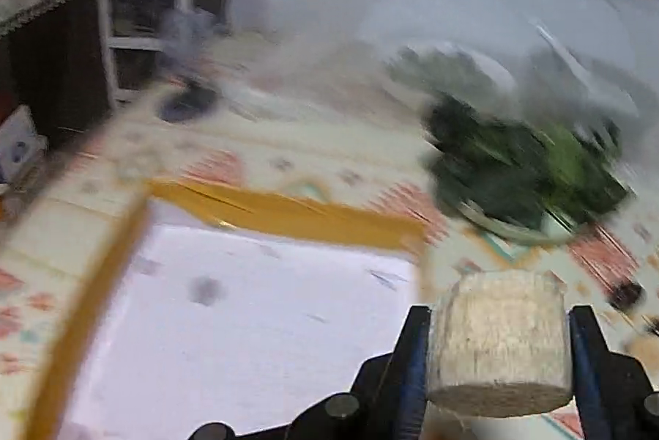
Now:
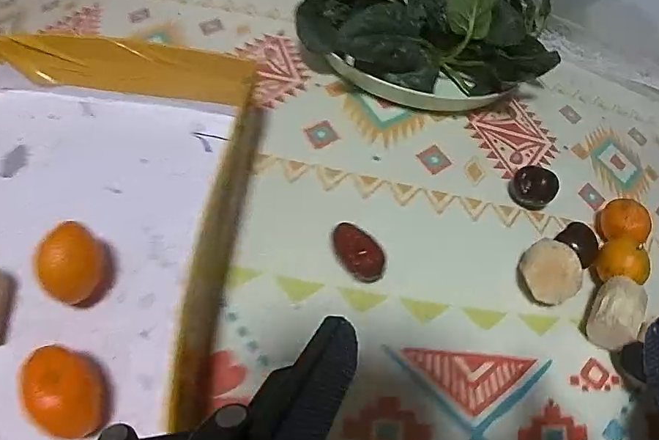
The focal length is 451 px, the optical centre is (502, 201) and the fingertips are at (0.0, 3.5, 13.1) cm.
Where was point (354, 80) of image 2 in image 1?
[480, 223]
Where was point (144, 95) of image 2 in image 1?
[317, 241]
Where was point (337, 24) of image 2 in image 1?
[465, 182]
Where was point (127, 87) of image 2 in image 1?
[300, 234]
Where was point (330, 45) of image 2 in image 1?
[458, 196]
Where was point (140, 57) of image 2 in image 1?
[317, 213]
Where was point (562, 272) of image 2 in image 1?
[653, 355]
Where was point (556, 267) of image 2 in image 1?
[648, 352]
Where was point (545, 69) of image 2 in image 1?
[623, 202]
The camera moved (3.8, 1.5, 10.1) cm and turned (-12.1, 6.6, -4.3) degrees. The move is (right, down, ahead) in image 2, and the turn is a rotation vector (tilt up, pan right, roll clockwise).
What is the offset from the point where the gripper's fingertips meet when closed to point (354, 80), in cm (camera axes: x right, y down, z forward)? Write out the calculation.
Same point in image 1: (480, 223)
Lens distortion: too large to triangulate
Estimated depth ≈ 27.3 cm
Right of the camera ≈ -9.5 cm
Down from the camera ≈ -7.9 cm
From the fingertips = (right, down, depth) − fingertips = (-9.5, -7.9, 27.3) − (0.0, 3.5, 13.1) = (-9.5, -11.4, 14.2) cm
Between the fingers? no
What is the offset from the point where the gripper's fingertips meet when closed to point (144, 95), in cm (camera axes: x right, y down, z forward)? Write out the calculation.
Same point in image 1: (317, 241)
Lens distortion: too large to triangulate
Estimated depth ≈ 19.5 cm
Right of the camera ≈ -20.7 cm
Down from the camera ≈ -6.2 cm
From the fingertips = (right, down, depth) − fingertips = (-20.7, -6.2, 19.5) − (0.0, 3.5, 13.1) = (-20.7, -9.7, 6.4) cm
Between the fingers? no
